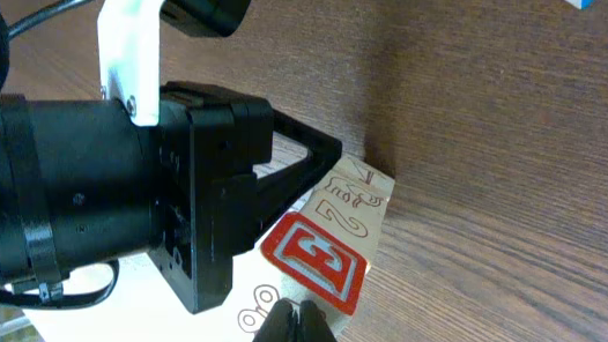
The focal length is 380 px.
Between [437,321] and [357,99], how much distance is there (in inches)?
4.98

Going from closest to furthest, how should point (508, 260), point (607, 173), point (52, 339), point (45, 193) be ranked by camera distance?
point (45, 193)
point (607, 173)
point (508, 260)
point (52, 339)

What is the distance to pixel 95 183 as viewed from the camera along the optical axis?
0.109 metres

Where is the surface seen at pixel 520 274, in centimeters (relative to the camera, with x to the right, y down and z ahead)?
(9.9, 4.7, 17.2)

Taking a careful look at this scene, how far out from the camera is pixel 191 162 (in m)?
0.102

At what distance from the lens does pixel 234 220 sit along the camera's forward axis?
11.7 cm

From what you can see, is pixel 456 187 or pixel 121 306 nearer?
pixel 456 187

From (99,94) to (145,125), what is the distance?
303 mm

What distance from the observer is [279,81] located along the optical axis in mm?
240

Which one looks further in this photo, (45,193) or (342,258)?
(342,258)

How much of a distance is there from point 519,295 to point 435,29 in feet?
0.431

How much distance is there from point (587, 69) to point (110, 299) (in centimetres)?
44.9

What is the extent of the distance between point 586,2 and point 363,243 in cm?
12.8

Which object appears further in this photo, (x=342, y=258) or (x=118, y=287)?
(x=118, y=287)

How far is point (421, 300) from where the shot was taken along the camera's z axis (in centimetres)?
20.0

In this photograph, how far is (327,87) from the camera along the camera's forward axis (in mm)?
221

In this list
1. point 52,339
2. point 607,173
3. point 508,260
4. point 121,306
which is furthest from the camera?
point 52,339

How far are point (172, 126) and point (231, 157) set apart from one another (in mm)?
20

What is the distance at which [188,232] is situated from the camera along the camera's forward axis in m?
0.112

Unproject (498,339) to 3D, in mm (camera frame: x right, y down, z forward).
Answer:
(94, 81, 180)

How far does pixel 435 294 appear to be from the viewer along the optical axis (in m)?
0.196

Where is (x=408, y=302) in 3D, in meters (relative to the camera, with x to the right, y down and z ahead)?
(0.057, 0.072, 0.205)

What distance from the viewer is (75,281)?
447 mm
